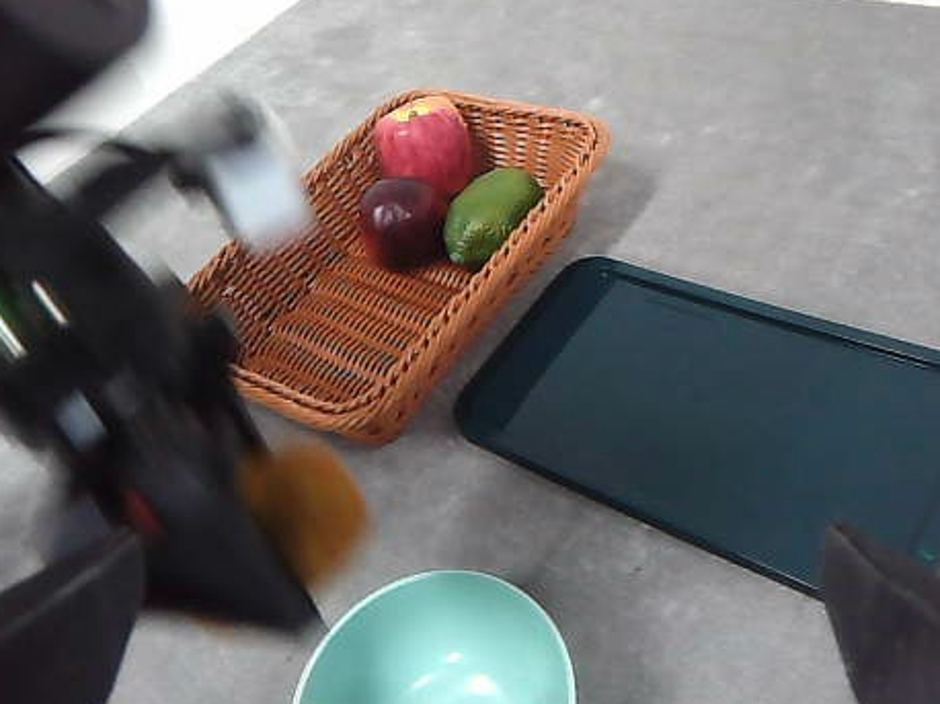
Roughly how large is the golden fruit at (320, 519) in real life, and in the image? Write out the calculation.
Real size ~ 4.6 cm
Opposite edges: (271, 450), (349, 561)
Size in pixels = sqrt((349 - 271)**2 + (561 - 450)**2) = 136 px
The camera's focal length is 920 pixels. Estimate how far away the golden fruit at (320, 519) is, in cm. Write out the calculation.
Depth = focal length * real size / size in pixels = 920 * 4.6 / 136 = 31.1 cm
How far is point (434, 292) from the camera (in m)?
0.622
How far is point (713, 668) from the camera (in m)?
0.420
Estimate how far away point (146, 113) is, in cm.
91.0
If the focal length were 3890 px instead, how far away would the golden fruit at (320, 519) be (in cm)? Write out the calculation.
Depth = focal length * real size / size in pixels = 3890 * 4.6 / 136 = 131.6 cm
